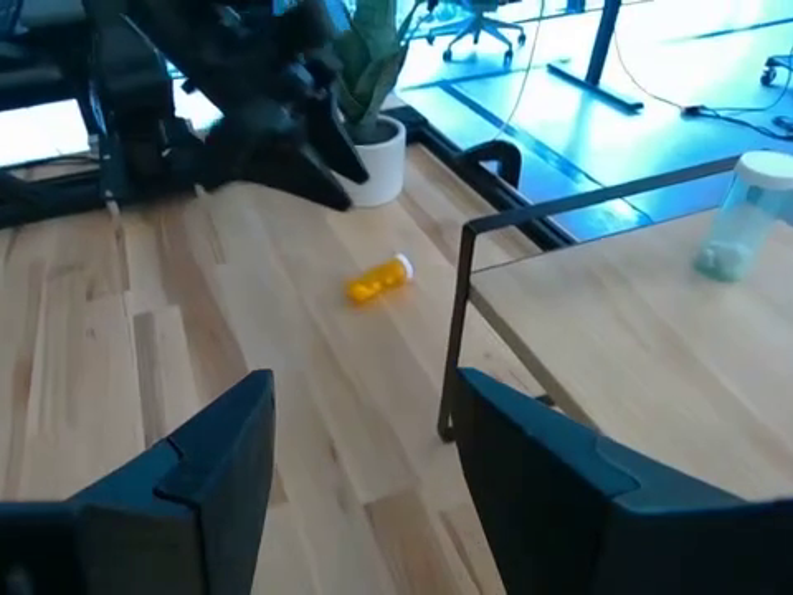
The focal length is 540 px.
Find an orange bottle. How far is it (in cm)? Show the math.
Location: (389, 275)
Edges: (349, 298), (411, 262)
Span in the image = sqrt((411 - 349)**2 + (298 - 262)**2) = 72 px
Actual span ~ 6.8 cm
Distance from the camera = focal length * actual span / span in the image = 540 * 6.8 / 72 = 51.0 cm
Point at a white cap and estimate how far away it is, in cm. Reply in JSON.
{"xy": [770, 171], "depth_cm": 24.1}
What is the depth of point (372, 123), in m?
0.596
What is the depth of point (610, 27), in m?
2.903
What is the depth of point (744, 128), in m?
2.596
